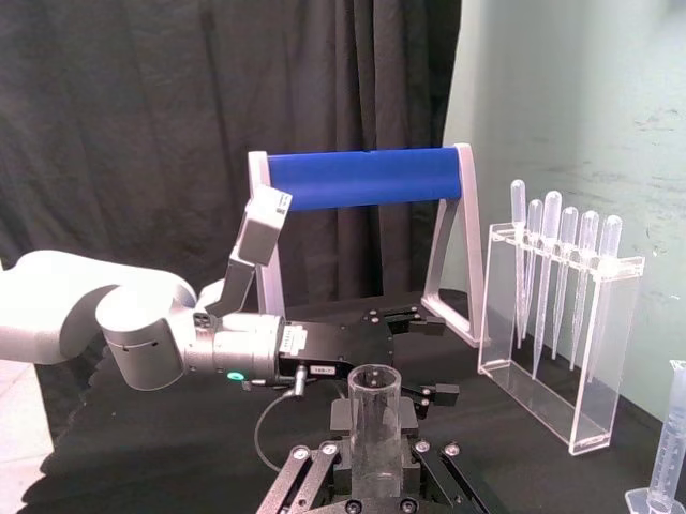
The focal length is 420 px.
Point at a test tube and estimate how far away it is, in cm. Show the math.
Position in the image: (372, 401)
Edge pixels: (351, 431), (400, 431)
Size in the image = 400 - 351 = 49 px
Actual size ≈ 1.7 cm
Depth = focal length · actual size / size in the image = 420 · 1.7 / 49 = 14.6 cm
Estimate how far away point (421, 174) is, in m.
0.566
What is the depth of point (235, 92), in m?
1.104
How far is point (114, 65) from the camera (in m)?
1.075
